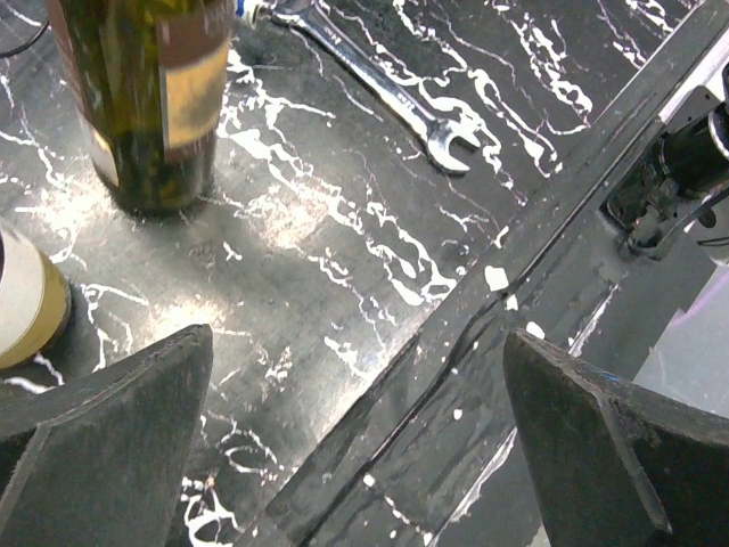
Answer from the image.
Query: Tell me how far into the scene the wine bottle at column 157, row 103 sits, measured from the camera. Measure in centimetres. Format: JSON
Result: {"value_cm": 22.0}
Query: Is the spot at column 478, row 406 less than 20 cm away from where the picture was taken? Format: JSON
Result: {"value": false}
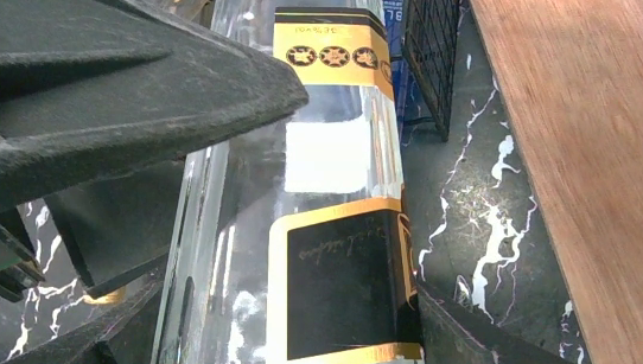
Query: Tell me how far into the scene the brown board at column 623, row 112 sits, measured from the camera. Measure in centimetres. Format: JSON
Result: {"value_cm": 30.3}
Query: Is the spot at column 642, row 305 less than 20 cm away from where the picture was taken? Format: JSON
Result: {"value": false}
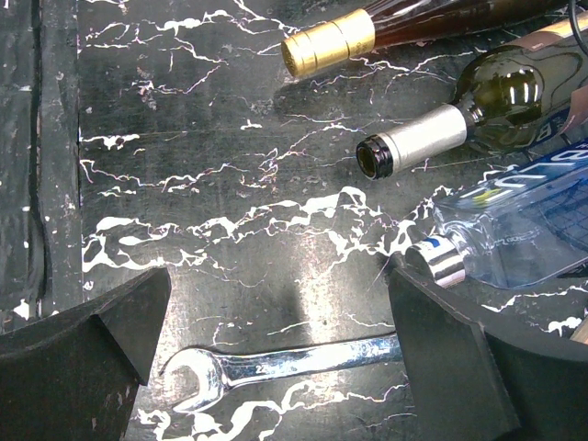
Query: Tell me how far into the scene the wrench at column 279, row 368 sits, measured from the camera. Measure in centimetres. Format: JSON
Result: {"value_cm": 28.4}
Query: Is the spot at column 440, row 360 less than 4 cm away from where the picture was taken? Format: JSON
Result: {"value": false}
